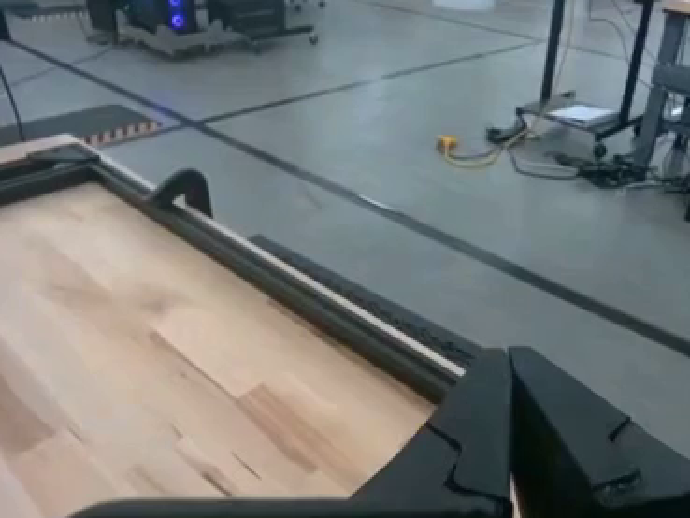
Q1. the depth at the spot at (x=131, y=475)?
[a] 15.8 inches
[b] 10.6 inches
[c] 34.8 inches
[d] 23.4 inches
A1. [a]

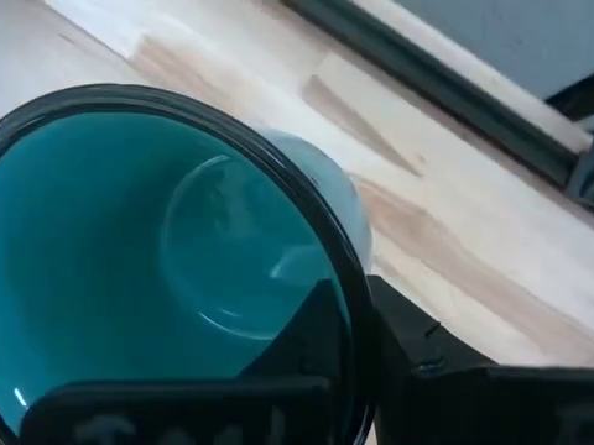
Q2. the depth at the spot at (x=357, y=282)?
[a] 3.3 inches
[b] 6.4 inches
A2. [a]

